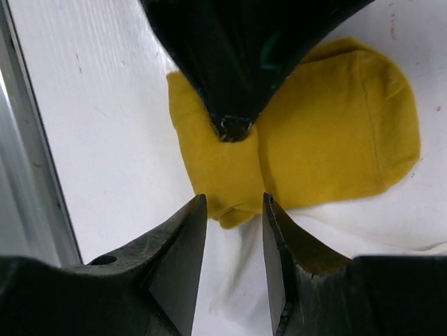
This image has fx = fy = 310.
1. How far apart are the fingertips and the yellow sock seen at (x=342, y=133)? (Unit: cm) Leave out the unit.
7.5
